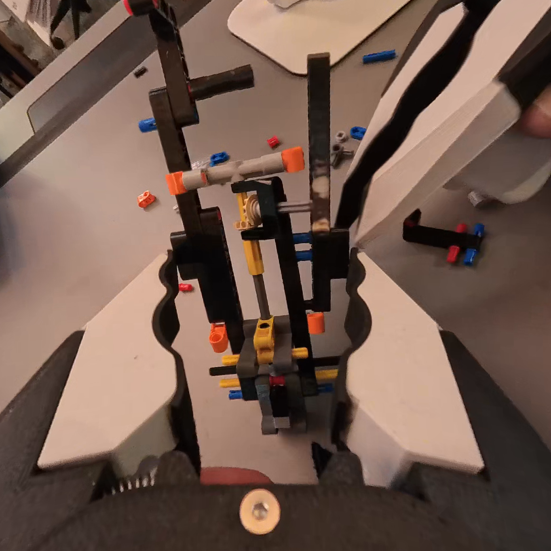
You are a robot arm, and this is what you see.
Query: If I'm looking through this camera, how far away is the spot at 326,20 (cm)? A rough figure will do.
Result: About 30 centimetres.
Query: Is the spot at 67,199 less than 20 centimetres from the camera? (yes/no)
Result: no
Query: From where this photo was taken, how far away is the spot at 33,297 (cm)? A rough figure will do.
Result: I'd estimate 29 centimetres.
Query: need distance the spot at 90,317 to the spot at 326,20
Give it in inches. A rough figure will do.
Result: That's roughly 13 inches.
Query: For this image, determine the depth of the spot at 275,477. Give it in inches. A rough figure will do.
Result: Close to 7 inches.
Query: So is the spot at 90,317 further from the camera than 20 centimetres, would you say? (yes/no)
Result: yes
